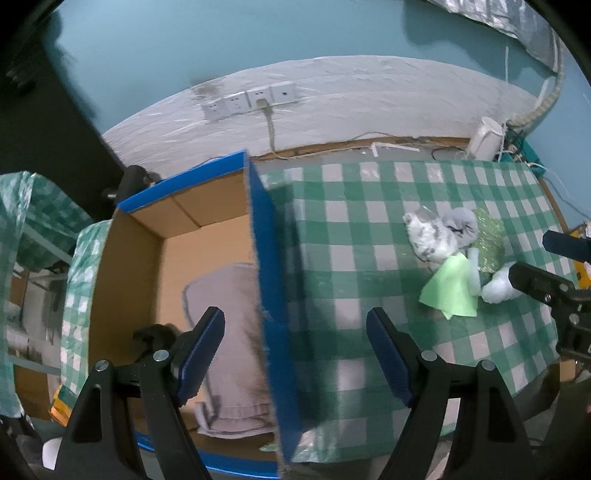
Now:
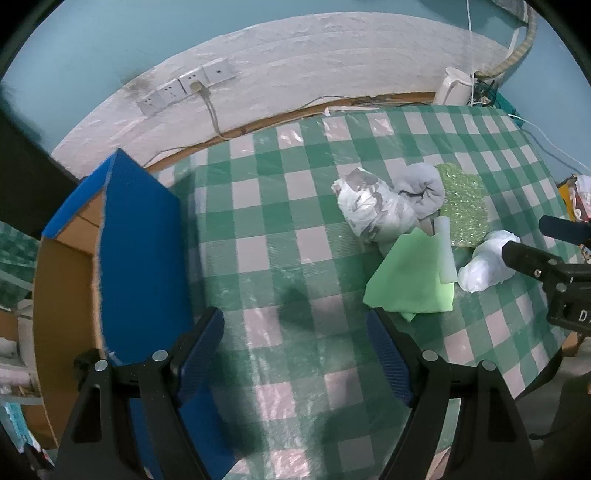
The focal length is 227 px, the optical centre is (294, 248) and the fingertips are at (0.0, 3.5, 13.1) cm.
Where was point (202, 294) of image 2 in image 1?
[300, 283]
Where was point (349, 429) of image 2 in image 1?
[397, 404]
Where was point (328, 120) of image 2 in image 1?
[398, 165]
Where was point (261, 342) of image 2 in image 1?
[345, 325]
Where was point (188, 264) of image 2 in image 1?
[284, 259]
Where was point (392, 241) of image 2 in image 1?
[440, 261]
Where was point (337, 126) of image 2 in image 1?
[404, 170]
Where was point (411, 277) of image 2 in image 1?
[450, 288]
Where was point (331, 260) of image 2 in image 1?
[397, 270]
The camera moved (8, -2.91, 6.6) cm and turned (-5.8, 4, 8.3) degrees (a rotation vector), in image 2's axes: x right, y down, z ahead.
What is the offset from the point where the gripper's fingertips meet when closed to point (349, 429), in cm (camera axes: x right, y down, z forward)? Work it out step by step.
Same point in image 1: (397, 404)
Lens distortion: too large to triangulate
Depth: about 15.1 cm
Right of the camera: about 5.0 cm
Down from the camera: about 16.2 cm
Offset = (right, down, depth) - fingertips = (5.0, 16.2, 15.1) - (0.0, 3.5, 13.1) = (5.0, 12.7, 2.0) cm
If I closed now, would that point be between the fingertips? no
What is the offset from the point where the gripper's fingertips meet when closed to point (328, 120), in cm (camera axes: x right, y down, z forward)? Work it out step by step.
Same point in image 1: (398, 165)
Lens distortion: too large to triangulate
Depth: about 25.3 cm
Right of the camera: about 4.4 cm
Down from the camera: about -16.2 cm
Offset = (right, down, depth) - fingertips = (4.4, -16.2, 25.3) - (0.0, 3.5, 13.1) = (4.4, -19.7, 12.2) cm
If I closed now, would that point be between the fingertips? no
